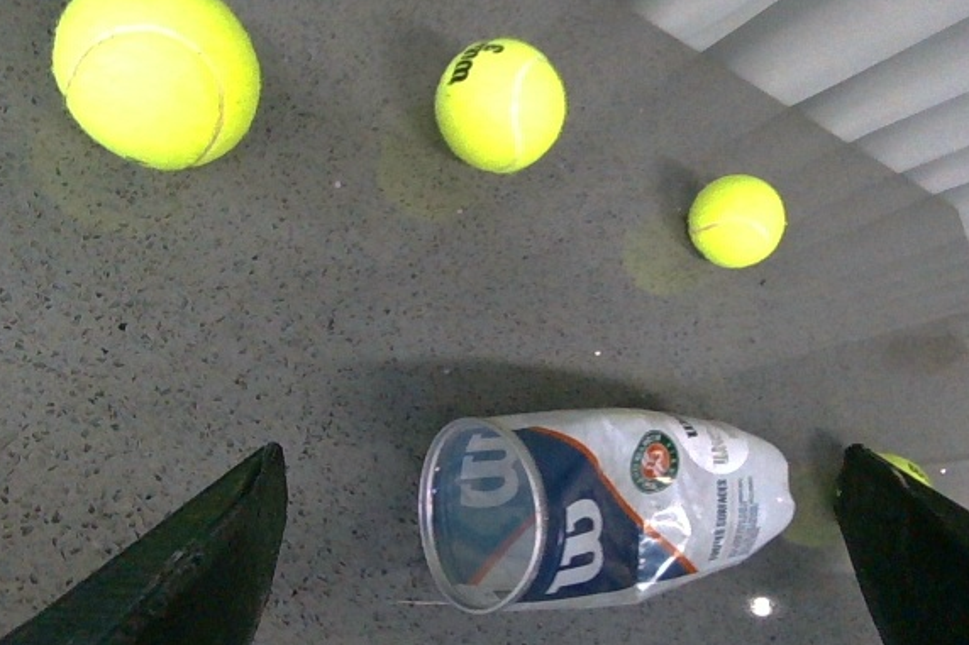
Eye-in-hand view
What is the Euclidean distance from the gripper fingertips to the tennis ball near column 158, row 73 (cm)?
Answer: 20.1 centimeters
